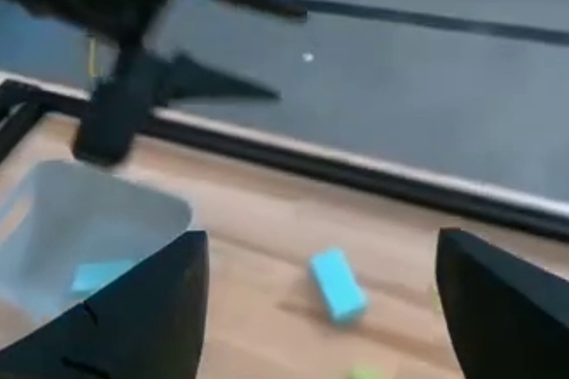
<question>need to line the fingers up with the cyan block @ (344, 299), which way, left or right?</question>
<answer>Going by the photo, right.</answer>
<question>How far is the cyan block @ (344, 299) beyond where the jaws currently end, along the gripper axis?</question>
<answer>I'd say 31.5 cm.</answer>
